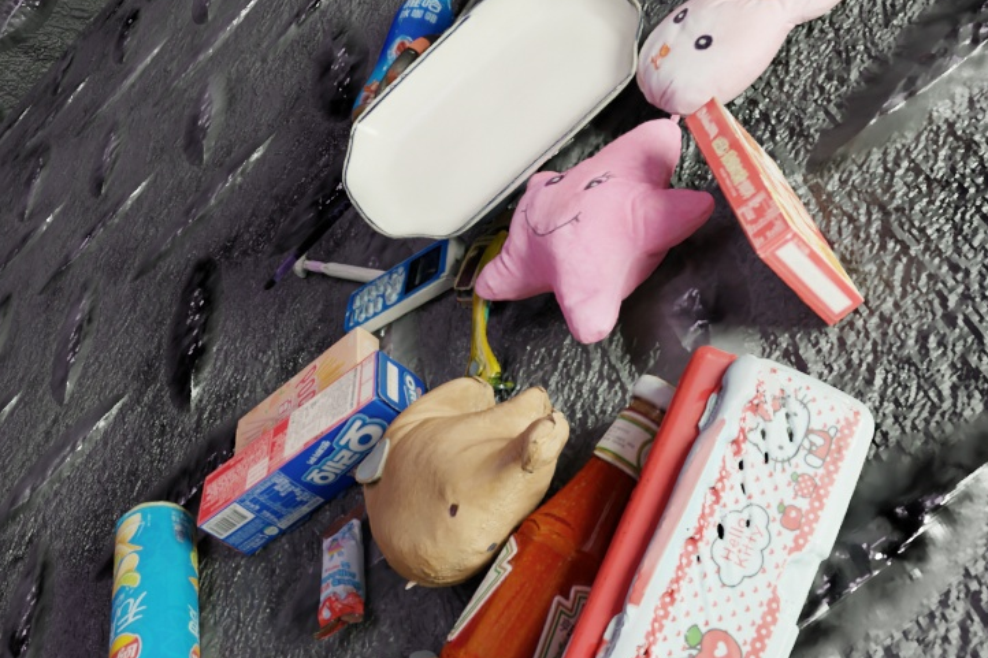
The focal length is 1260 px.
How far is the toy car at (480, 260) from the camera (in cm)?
96.9
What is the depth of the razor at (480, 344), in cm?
91.6
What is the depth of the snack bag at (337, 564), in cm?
88.3
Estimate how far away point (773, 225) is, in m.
0.728
